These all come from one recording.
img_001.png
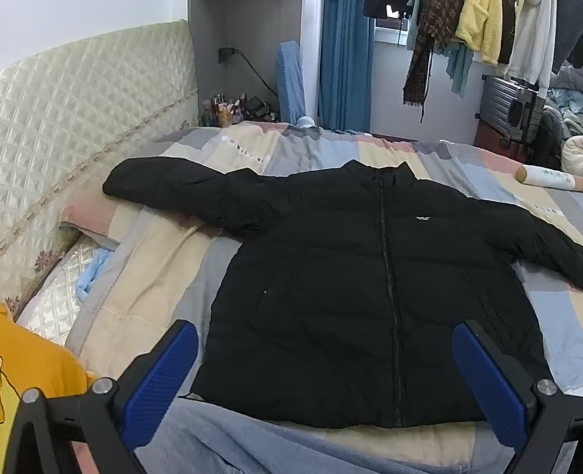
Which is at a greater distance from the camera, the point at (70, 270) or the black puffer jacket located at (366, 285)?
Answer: the point at (70, 270)
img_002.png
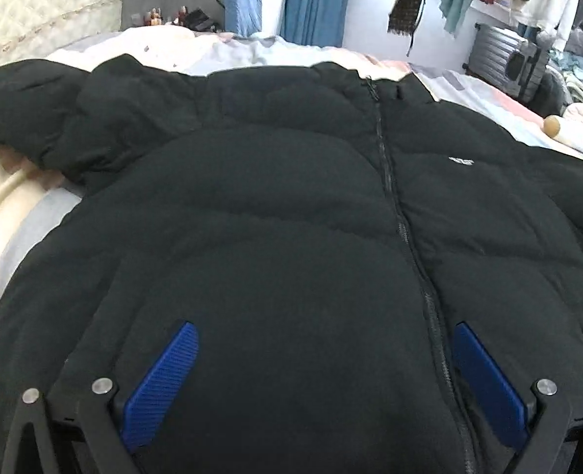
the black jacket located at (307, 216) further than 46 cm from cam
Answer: no
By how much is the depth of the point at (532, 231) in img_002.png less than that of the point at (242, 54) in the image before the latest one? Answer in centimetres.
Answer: 118.4 cm
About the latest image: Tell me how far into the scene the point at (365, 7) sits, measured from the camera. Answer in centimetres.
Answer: 153.7 cm
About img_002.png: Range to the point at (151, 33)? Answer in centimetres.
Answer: 50.3 cm
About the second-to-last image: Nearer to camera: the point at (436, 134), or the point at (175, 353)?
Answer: the point at (175, 353)
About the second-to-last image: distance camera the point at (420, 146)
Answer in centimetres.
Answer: 101.9 cm
